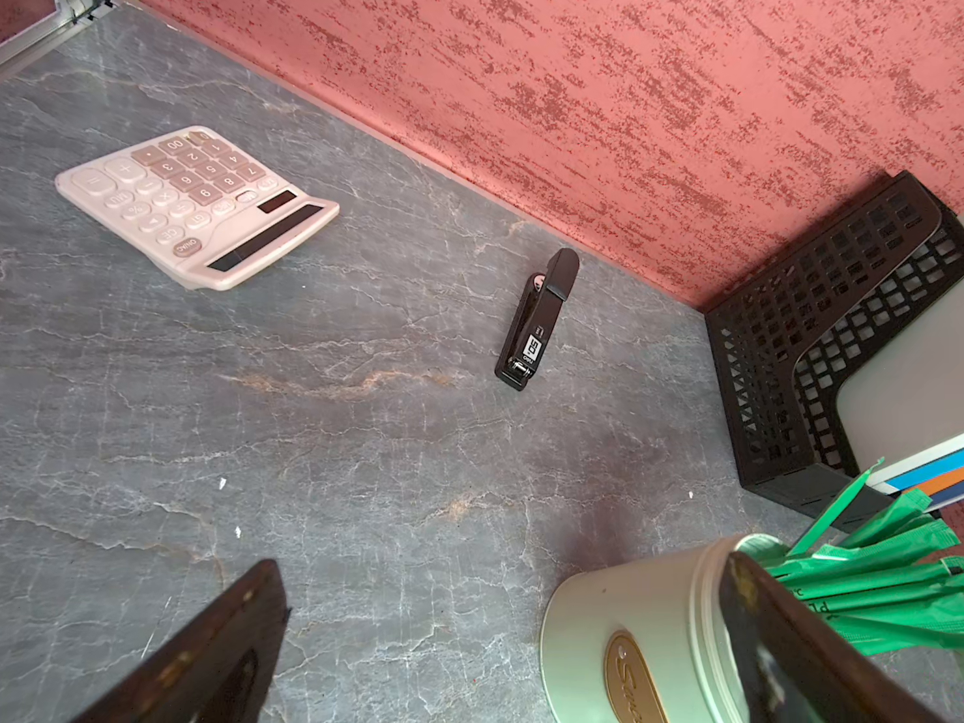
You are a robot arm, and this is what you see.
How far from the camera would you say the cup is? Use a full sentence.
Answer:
Seen from the camera, the cup lies at a depth of 24.4cm.
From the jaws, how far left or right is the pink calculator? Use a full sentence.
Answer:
The lateral offset of the pink calculator from the gripper fingertips is 22.2cm to the left.
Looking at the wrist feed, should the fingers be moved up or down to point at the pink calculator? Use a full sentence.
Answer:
Going by the hand-eye camera, the hand must shift toward the pink calculator up.
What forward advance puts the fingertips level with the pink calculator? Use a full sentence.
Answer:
In the gripper's forward direction, the gap from the tips to the pink calculator measures 26.0cm.
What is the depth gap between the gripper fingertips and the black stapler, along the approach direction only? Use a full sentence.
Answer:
Only counting the approach direction, the black stapler is forward of the fingertip plane by 31.0cm.
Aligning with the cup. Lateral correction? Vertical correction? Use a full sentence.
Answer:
In the plane normal to the approach direction, the tool must move to align with the cup by 6.9cm to the right and 16.7cm down.
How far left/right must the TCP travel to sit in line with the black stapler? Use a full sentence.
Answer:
Taken left-right from the claw, the black stapler is located 3.4cm to the right.
